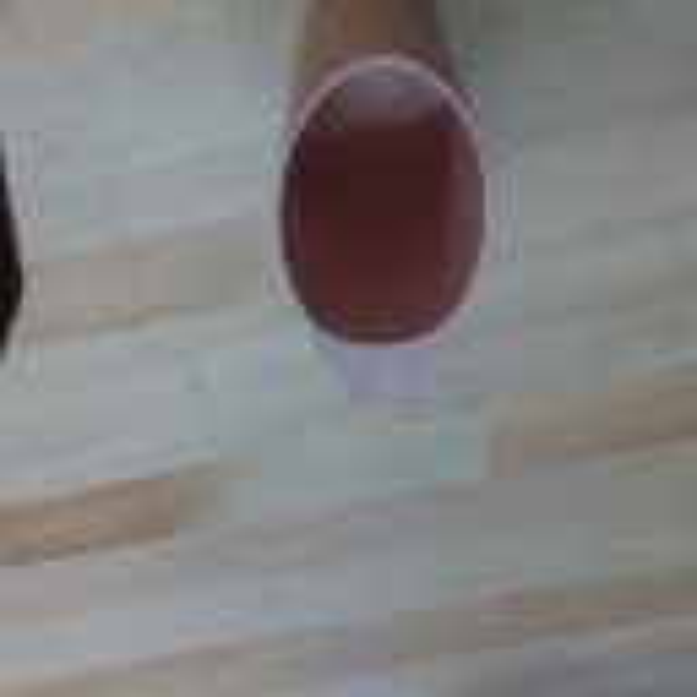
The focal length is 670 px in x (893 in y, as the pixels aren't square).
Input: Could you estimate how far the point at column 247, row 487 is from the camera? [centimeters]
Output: That's 41.5cm.
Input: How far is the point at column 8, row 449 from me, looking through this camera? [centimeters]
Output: It's about 40.2cm away.
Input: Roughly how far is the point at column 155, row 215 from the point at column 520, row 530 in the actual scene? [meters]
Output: The distance is about 0.264m.
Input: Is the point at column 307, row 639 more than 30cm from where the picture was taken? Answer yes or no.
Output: Yes.
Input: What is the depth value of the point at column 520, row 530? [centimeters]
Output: The camera is 43.1cm from the point at column 520, row 530.
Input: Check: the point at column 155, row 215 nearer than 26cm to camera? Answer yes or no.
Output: No.
